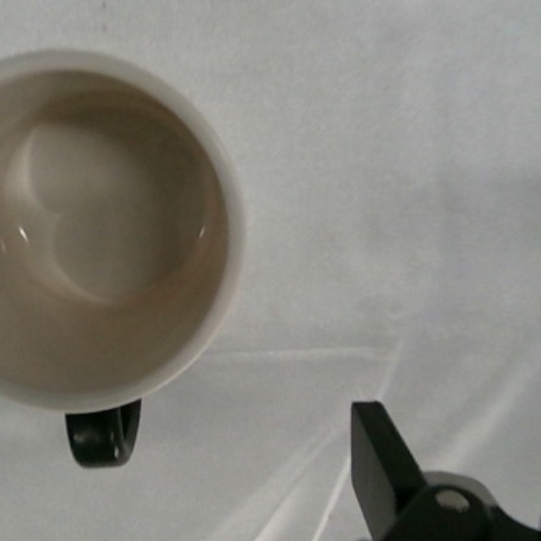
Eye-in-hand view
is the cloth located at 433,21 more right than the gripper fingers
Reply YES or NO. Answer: YES
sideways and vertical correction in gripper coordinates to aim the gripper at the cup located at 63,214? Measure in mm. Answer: To center the cup located at 63,214 on the tool axis, the gripper moves 45 mm to the left and 44 mm up.
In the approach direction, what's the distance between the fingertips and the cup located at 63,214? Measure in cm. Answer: That'd be 6.9 cm.
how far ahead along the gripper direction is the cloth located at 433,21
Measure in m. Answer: 0.081 m in the pointing direction.
